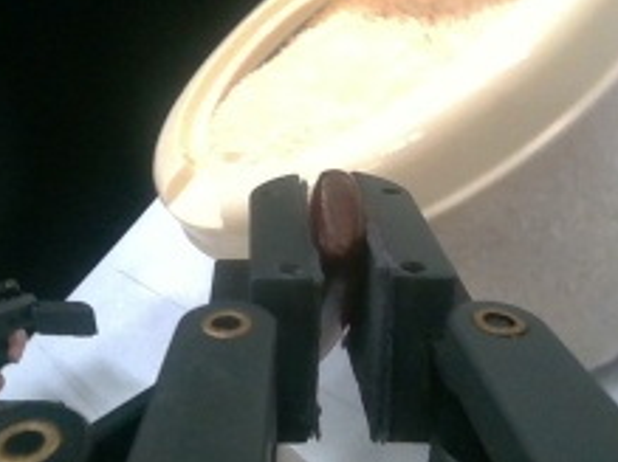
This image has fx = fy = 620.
Q1. Tell me if the tub @ <520, 136> is farther away than the spoon handle @ <334, 218>.
A1. Yes.

Q2. Let me know the depth of the surface at <23, 229>. [millimetres] Roughly is fine.
A2. Approx. 1113 millimetres.

Q3. Distance of the surface at <122, 181> from camera < 630 millimetres?
A3. No.

